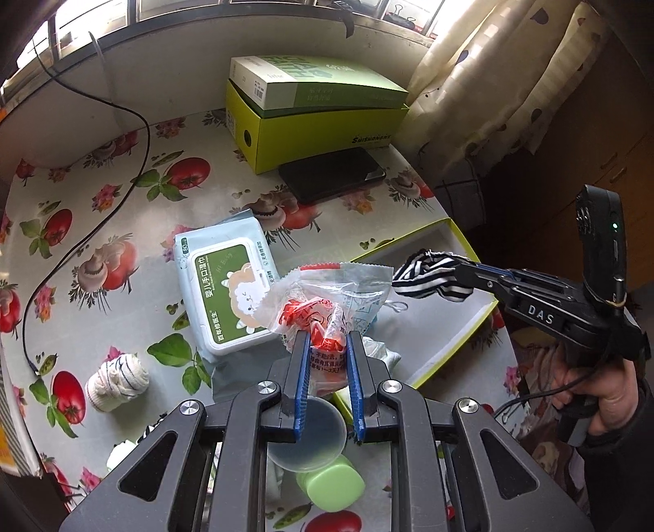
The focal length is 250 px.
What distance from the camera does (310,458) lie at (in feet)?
0.553

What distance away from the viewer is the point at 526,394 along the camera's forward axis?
0.306 metres

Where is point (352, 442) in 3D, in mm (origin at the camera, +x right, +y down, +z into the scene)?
(29, 184, 230)

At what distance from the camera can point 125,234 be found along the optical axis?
248 mm

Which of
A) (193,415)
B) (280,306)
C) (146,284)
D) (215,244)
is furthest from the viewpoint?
(146,284)

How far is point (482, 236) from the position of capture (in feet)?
2.852

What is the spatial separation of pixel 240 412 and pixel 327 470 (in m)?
0.157

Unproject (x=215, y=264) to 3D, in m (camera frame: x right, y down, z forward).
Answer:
(-0.095, -0.009, 0.203)

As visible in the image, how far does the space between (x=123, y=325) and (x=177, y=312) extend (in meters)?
0.073

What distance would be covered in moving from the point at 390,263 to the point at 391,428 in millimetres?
272

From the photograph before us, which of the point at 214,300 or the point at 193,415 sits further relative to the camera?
the point at 214,300

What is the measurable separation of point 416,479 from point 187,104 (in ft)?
1.693

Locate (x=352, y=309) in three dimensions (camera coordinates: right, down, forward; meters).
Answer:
(0.014, 0.018, 0.129)

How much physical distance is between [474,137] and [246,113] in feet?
1.458

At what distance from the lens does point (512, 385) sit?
12.03 inches

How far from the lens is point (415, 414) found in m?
0.065

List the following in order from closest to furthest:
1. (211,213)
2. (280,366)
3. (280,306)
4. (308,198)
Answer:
1. (280,366)
2. (280,306)
3. (211,213)
4. (308,198)

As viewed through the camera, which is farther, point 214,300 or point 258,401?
point 214,300

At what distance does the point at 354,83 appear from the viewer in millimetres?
261

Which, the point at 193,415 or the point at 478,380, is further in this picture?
the point at 478,380

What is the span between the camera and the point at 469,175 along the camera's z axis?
0.682 m

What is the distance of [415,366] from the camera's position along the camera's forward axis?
276mm

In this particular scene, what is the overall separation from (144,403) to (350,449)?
229mm
